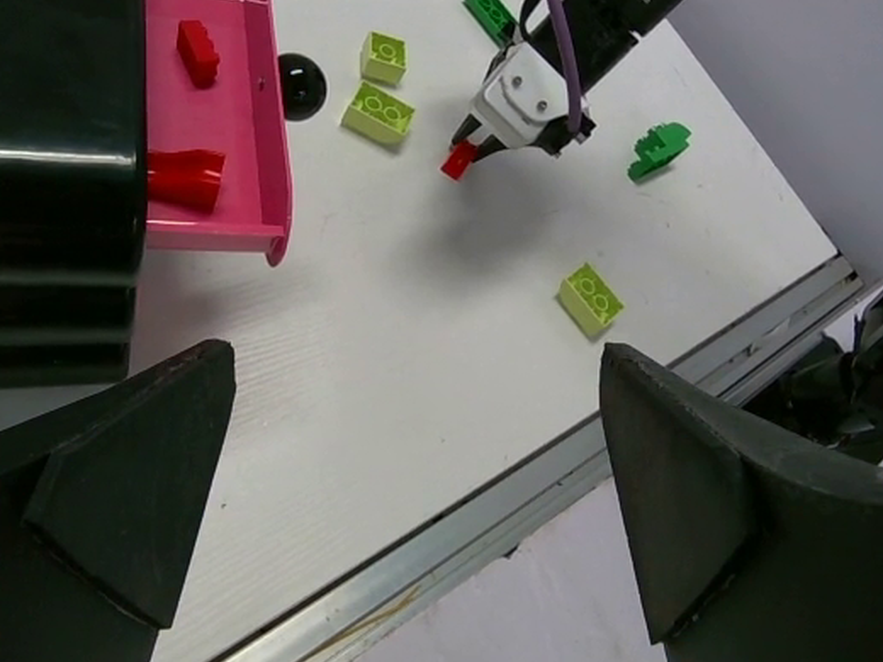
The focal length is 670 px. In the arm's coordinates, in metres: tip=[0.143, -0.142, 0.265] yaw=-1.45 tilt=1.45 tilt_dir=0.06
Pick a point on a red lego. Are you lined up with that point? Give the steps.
Red lego: at (196, 44)
Spot straight below the gripper: (212, 541)
Gap right in the picture ≈ -0.066 m
Gap up in the picture ≈ 0.184 m
Picture right, in the arm's axes = (cos(yaw), sin(yaw)) = (cos(-1.45), sin(-1.45)) = (0.121, -0.993)
Picture up, in the arm's axes = (-sin(yaw), cos(yaw)) = (0.993, 0.121)
Move = gap right * picture right + gap up * picture up = -0.066 * (0.121, -0.993) + 0.184 * (0.993, 0.121) = (0.175, 0.088) m
Target = tip + move = (0.143, -0.142) + (0.175, 0.088) = (0.318, -0.054) m
Length of the move = sqrt(0.175^2 + 0.088^2) = 0.196 m
Lined up (within 0.02 m)? 0.196 >= 0.02, so no
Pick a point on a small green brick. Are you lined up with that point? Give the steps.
Small green brick: at (376, 114)
Spot straight below the gripper: (212, 541)
Gap right in the picture ≈ 0.062 m
Gap up in the picture ≈ 0.310 m
Picture right, in the arm's axes = (cos(yaw), sin(yaw)) = (cos(-1.45), sin(-1.45)) = (0.121, -0.993)
Picture up, in the arm's axes = (-sin(yaw), cos(yaw)) = (0.993, 0.121)
Move = gap right * picture right + gap up * picture up = 0.062 * (0.121, -0.993) + 0.310 * (0.993, 0.121) = (0.315, -0.024) m
Target = tip + move = (0.143, -0.142) + (0.315, -0.024) = (0.458, -0.166) m
Length of the move = sqrt(0.315^2 + (-0.024)^2) = 0.316 m
Lined up (within 0.02 m)? 0.316 >= 0.02, so no
